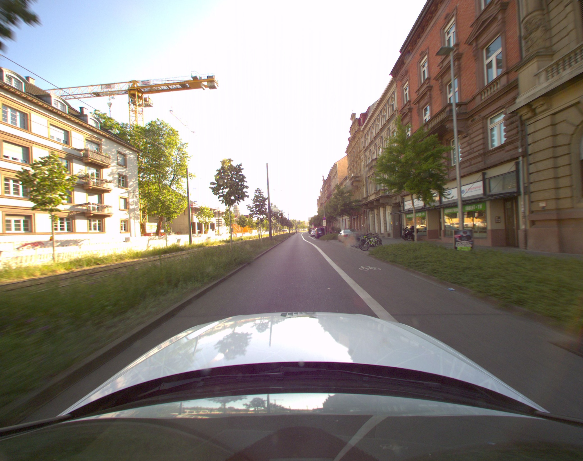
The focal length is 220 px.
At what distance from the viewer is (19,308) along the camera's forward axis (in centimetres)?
292

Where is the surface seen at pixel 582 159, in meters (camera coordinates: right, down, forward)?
(10.90, -2.61, 8.29)

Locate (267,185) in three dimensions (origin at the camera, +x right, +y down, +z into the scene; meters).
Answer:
(-3.48, -5.33, 26.78)

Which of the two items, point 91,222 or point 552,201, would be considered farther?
point 91,222

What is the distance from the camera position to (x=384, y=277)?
6.95 meters

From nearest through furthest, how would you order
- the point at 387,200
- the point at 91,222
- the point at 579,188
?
the point at 579,188 < the point at 387,200 < the point at 91,222

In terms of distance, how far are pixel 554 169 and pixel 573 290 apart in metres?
8.64

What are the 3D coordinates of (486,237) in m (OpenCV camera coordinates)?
(10.69, 0.43, 12.23)

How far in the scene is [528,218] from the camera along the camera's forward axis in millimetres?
9659

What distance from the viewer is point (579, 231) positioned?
8.05 m

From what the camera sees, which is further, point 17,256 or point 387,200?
point 387,200

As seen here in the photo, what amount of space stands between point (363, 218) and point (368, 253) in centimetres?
2491

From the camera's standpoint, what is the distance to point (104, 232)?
28048 mm

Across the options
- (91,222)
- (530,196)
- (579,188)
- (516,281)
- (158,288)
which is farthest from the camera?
(91,222)

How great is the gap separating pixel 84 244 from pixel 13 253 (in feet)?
20.4

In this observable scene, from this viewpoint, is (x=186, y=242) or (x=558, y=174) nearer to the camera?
(x=558, y=174)

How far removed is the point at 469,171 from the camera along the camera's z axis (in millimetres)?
12905

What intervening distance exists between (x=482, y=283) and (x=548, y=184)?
805 centimetres

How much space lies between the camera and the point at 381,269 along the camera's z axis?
326 inches

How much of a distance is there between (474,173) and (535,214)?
435 cm

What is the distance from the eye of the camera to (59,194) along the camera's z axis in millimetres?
11642

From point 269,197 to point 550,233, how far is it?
22.8 m

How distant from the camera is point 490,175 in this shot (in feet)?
38.8
